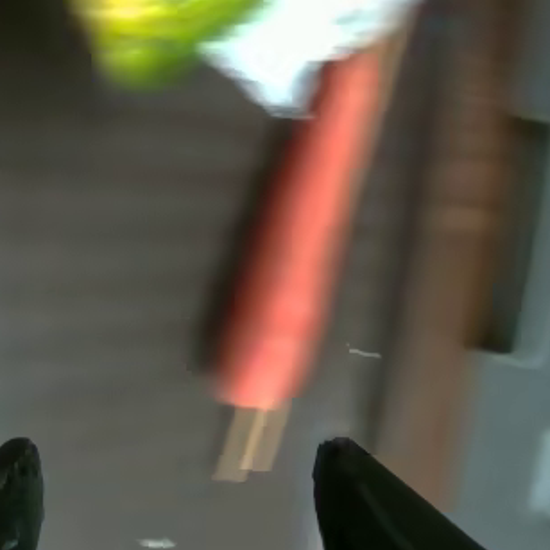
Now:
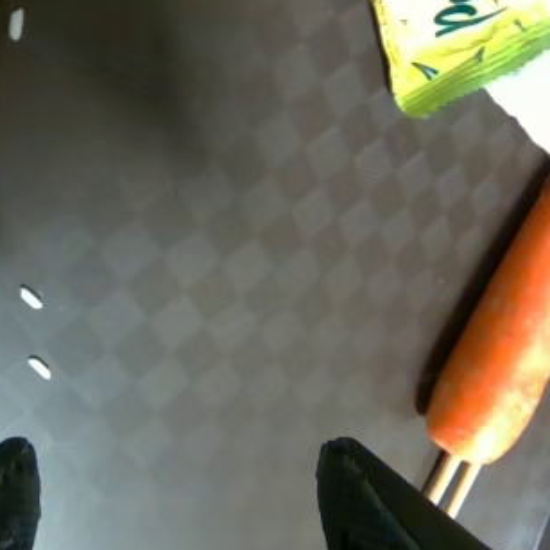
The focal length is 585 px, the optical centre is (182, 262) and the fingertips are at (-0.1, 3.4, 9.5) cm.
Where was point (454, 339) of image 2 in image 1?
[233, 306]
